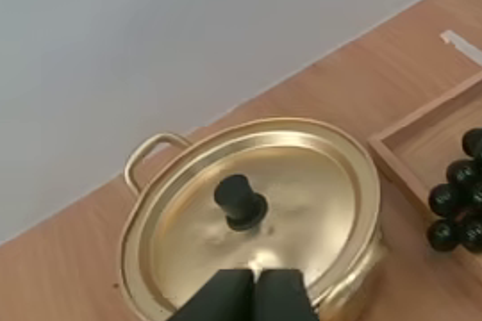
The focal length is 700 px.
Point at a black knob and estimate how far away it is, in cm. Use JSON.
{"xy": [241, 205], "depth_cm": 41.0}
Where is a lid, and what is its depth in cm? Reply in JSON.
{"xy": [277, 193], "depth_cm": 43.6}
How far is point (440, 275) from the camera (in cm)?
44.8
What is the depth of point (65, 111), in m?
0.559
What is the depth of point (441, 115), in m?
0.530
